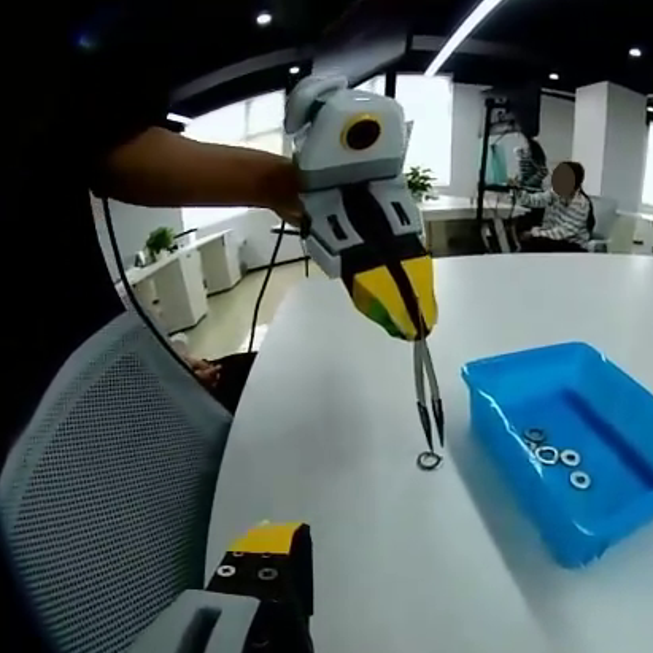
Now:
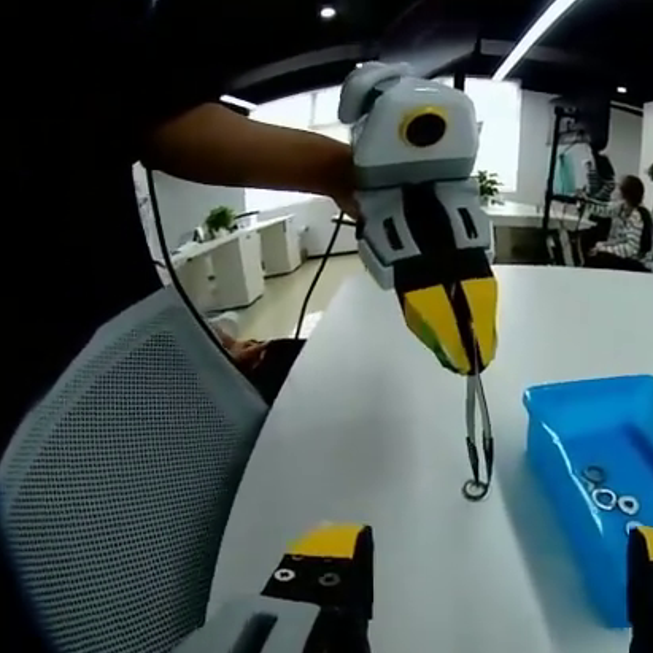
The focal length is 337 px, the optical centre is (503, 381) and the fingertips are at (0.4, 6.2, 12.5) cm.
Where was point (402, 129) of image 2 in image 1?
[343, 135]
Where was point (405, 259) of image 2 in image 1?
[350, 248]
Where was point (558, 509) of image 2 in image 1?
[506, 469]
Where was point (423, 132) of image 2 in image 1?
[360, 137]
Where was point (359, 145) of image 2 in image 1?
[303, 152]
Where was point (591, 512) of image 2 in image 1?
[536, 468]
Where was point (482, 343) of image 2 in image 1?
[424, 312]
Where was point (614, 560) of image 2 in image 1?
[562, 507]
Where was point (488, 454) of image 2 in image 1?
[438, 419]
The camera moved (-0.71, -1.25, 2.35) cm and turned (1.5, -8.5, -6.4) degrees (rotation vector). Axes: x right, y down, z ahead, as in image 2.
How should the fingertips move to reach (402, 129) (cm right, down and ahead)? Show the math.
In image 1: (343, 135)
Lens distortion: too large to triangulate
Depth by eye ~ 13.9 cm
Right of the camera ~ -5.5 cm
Down from the camera ~ -13.7 cm
From the fingertips = (right, down, depth) - fingertips = (-5.5, -13.7, 13.9) - (0.4, 6.2, 12.5) = (-5.9, -19.9, 1.4) cm
Between the fingers? no
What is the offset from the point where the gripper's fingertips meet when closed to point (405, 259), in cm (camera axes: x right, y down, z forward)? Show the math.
In image 1: (350, 248)
Lens distortion: too large to triangulate
Depth by eye ~ 16.4 cm
Right of the camera ~ -5.1 cm
Down from the camera ~ -6.4 cm
From the fingertips = (right, down, depth) - fingertips = (-5.1, -6.4, 16.4) - (0.4, 6.2, 12.5) = (-5.5, -12.6, 3.9) cm
Between the fingers? no
